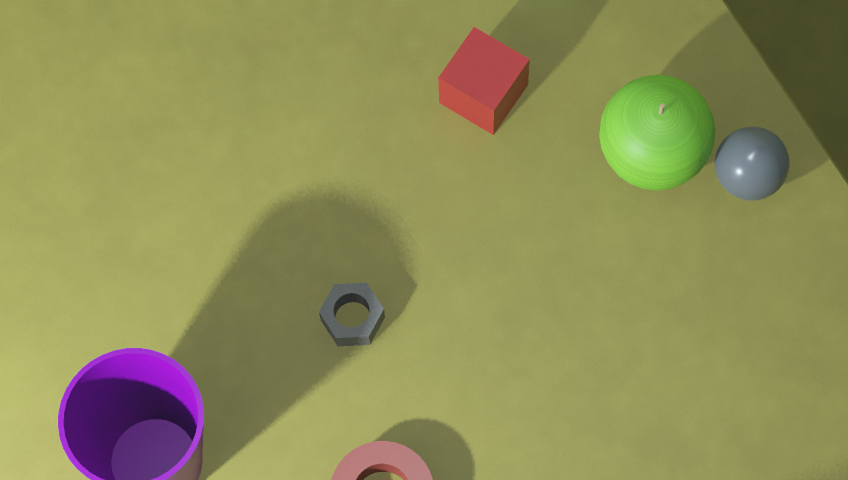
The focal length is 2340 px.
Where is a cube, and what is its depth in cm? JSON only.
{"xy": [483, 80], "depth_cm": 134.9}
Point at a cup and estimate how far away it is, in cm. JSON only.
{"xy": [133, 418], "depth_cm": 131.4}
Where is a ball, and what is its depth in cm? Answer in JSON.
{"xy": [752, 163], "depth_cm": 132.5}
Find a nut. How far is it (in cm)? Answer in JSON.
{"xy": [348, 296], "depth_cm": 133.6}
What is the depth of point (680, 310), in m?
1.341
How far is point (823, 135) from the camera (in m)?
2.089
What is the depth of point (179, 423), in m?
1.315
